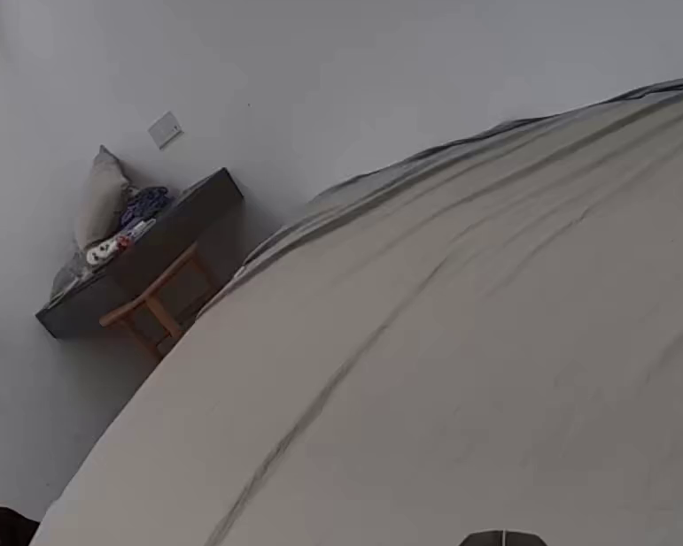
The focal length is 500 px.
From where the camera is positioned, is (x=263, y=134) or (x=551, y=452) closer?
(x=551, y=452)

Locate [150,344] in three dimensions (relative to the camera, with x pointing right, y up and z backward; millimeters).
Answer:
(-735, -246, -1852)

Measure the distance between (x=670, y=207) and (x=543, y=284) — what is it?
224 mm

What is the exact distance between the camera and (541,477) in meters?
0.384

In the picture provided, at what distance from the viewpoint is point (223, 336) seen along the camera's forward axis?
111.8 cm

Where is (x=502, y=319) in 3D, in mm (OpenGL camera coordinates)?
(199, -57, -600)

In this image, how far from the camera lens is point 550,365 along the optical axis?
0.488 meters

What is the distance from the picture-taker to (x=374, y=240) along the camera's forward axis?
1080mm

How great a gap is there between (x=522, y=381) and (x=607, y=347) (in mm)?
98

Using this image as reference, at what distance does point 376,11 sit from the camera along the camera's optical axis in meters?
1.274

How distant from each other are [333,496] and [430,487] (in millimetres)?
121

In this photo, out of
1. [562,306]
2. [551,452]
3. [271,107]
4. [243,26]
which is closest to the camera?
[551,452]

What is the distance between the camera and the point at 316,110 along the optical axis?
1551 millimetres

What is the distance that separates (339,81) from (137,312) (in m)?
0.963

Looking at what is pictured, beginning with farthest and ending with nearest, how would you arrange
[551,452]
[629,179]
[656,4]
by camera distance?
[656,4], [629,179], [551,452]

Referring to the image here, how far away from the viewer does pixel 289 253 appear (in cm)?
133.2

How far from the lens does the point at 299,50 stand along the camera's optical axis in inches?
57.11

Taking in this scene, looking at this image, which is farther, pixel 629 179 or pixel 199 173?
pixel 199 173

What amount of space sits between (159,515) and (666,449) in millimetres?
681

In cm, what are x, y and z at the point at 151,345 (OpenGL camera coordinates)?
(-72.9, -25.0, -185.5)

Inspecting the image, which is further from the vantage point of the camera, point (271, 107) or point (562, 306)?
point (271, 107)

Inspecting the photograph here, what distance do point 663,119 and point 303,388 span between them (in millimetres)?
864

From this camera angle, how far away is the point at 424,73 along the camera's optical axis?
131.8cm
